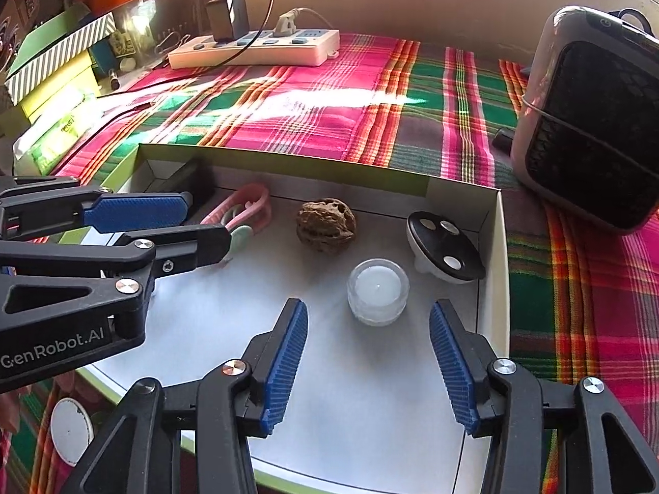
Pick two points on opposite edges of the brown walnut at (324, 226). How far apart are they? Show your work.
True span ≈ 2.9 cm
Opposite edges: (297, 226), (356, 226)
Span in the image = 356 − 297 = 59 px
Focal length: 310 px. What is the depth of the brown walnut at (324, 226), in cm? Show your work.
Depth = focal length × true span / span in the image = 310 × 2.9 / 59 = 15.2 cm
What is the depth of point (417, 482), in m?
0.095
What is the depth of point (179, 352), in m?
0.126
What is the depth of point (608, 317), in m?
0.139
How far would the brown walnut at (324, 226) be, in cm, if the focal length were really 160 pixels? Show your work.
Depth = focal length × true span / span in the image = 160 × 2.9 / 59 = 7.9 cm
